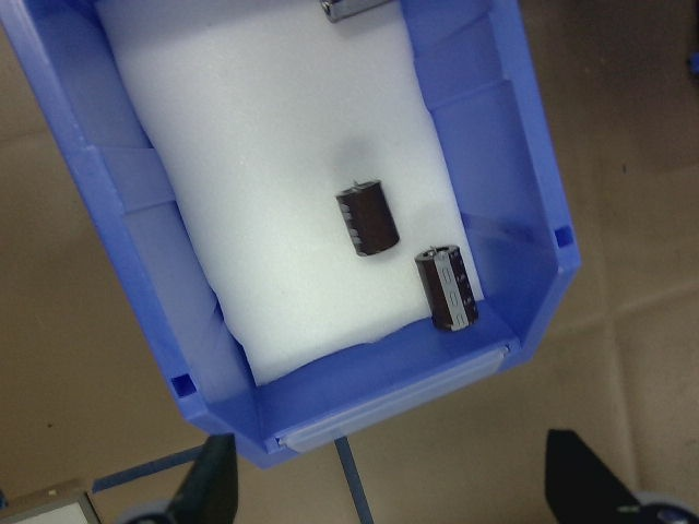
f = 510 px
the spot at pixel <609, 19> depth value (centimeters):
37
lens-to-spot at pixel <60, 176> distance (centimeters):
32
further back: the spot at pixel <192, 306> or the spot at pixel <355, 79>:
spot at pixel <355, 79>
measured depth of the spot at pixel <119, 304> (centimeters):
34
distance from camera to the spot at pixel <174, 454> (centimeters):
37
